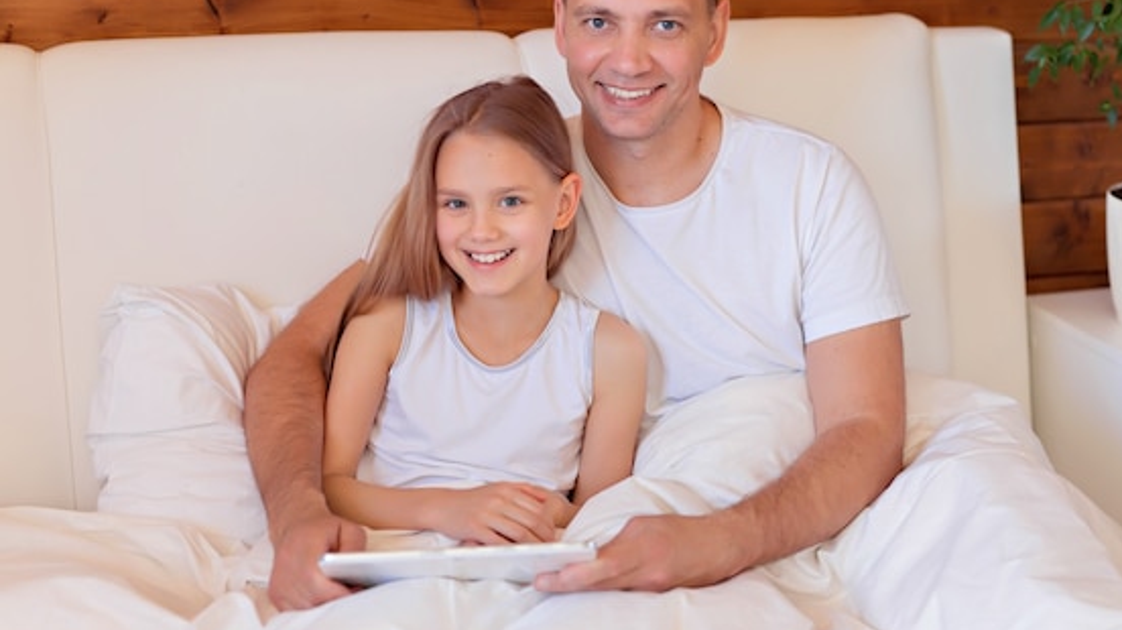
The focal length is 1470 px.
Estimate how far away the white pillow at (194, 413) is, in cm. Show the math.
Endpoints: (225, 285), (226, 535)
Physical size ≈ 29.5 cm
Size in the image = √((226 - 225)² + (535 - 285)²) = 250 px
Distance from the camera = focal length · physical size / size in the image = 1470 · 29.5 / 250 = 173.5 cm
